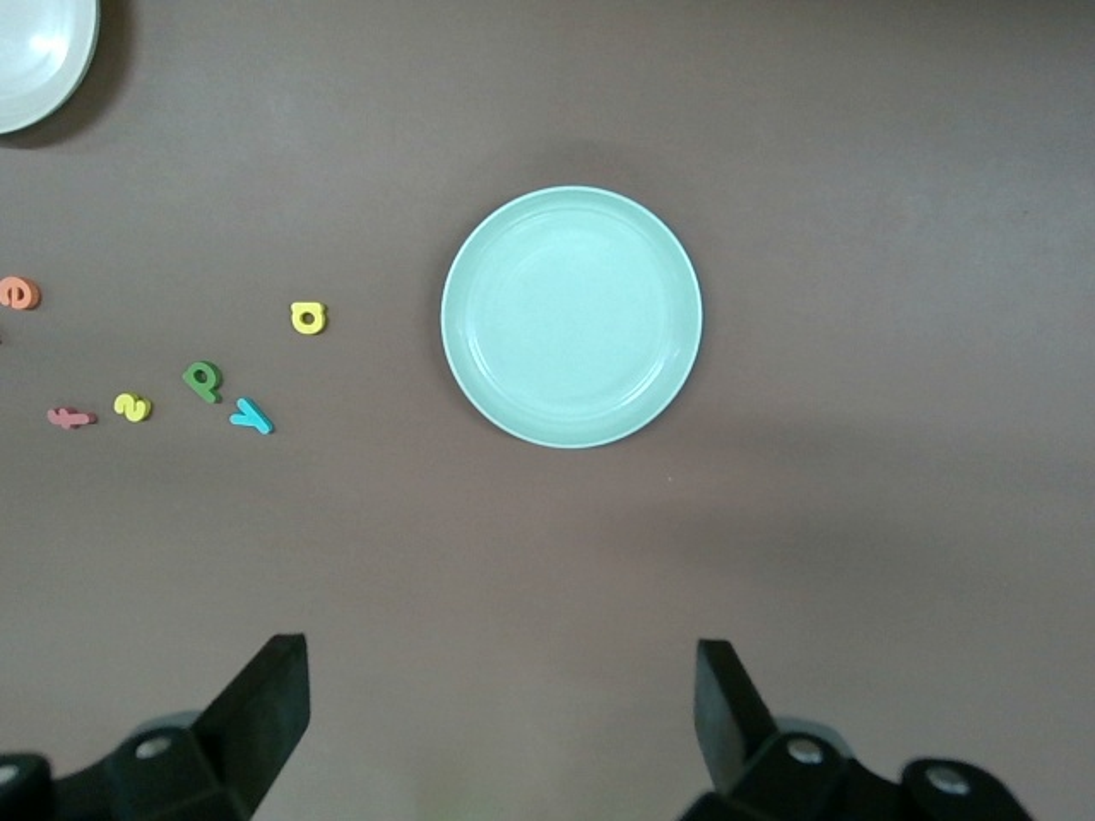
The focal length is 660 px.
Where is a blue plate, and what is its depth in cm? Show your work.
Position in the image: (572, 312)
Edge pixels: (571, 187), (571, 447)
Span in pixels = 447 − 187 = 260 px
Physical span ≈ 19.9 cm
Distance from the camera = focal length × physical span ÷ span in pixels = 660 × 19.9 ÷ 260 = 50.5 cm
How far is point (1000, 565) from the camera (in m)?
0.58
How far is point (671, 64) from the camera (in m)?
0.48
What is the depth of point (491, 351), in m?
0.53
